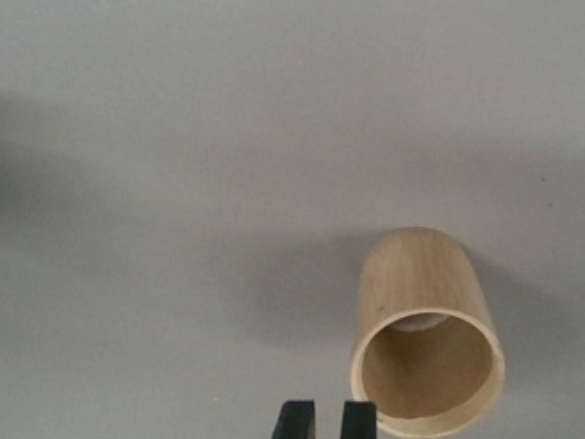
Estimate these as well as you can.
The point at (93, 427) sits 557 mm from the camera.
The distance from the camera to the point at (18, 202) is 504 mm.
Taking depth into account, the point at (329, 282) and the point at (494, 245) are 120 mm apart.
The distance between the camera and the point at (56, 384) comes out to 548 mm.
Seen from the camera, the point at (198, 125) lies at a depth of 469 mm.
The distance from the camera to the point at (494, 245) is 469 mm.
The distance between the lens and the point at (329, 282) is 494 mm.
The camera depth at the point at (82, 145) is 484 mm.
